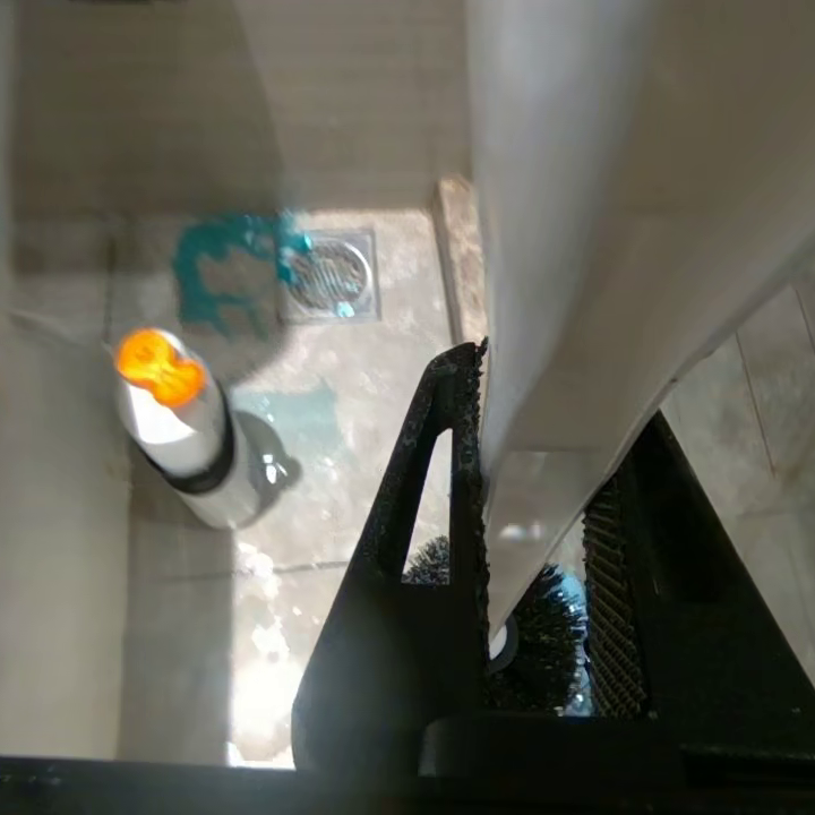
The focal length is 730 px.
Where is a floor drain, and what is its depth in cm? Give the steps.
Location: (331, 290)
Endpoints: (290, 276), (375, 276)
Size in pixels = 375 - 290 = 85 px
Actual size ≈ 8.5 cm
Depth = focal length · actual size / size in pixels = 730 · 8.5 / 85 = 73.0 cm
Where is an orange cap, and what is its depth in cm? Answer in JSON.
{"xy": [154, 366], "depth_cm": 40.4}
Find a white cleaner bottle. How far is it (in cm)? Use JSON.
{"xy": [174, 411], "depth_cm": 42.1}
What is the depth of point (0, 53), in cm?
32.9
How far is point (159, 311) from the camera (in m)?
0.694
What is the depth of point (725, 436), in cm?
70.7
